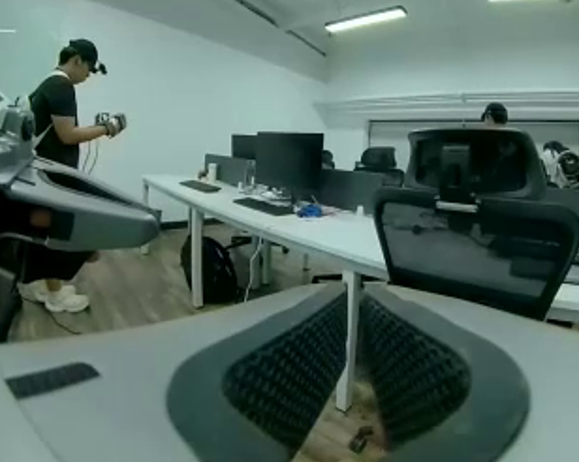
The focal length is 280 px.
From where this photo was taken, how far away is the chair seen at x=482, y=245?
57.1 cm
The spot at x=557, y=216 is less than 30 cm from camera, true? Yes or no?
No
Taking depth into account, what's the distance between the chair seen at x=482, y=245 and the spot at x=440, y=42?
428.3 cm
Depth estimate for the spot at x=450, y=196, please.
53.5 cm
